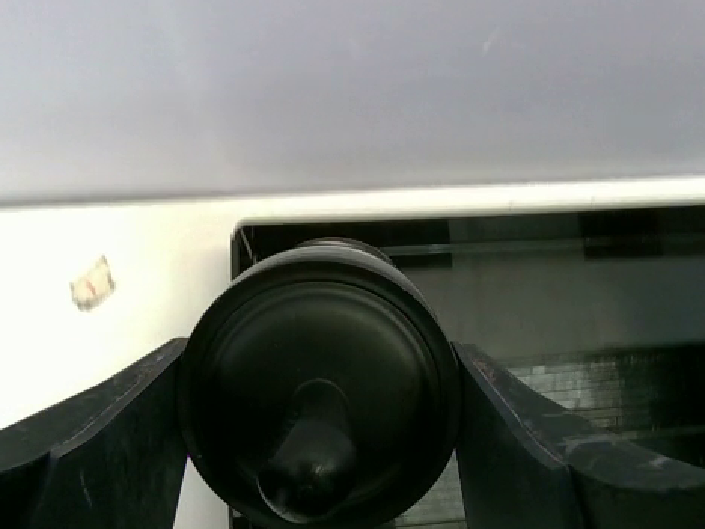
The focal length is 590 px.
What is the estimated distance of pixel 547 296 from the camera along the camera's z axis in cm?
34.8

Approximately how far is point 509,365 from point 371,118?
15.6 centimetres

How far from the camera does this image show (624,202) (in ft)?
1.208

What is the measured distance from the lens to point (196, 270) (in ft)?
1.139

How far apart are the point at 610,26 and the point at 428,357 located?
19.9 cm

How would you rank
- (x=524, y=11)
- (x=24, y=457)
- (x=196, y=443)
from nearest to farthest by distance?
(x=24, y=457) < (x=196, y=443) < (x=524, y=11)

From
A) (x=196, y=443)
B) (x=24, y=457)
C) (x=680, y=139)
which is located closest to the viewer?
(x=24, y=457)

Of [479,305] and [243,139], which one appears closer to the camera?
[243,139]

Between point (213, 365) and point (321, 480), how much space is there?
41 mm

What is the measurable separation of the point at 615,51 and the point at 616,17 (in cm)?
2.3

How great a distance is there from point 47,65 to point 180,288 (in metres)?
0.140

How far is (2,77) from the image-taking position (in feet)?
0.819

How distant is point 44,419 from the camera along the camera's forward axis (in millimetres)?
92

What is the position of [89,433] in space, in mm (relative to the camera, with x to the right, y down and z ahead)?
(-40, 25, 87)

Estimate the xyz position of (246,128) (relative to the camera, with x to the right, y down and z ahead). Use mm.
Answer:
(-54, -68, 302)

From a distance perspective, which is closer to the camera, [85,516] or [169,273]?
[85,516]

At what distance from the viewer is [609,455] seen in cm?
7.6

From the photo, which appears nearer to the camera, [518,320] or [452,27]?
[452,27]

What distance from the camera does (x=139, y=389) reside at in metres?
0.108

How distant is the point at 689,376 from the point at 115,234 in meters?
0.341

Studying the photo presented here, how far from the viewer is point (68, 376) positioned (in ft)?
1.070

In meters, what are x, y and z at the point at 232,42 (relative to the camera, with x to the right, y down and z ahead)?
(-0.049, -0.091, 0.246)

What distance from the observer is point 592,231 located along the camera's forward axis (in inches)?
13.80
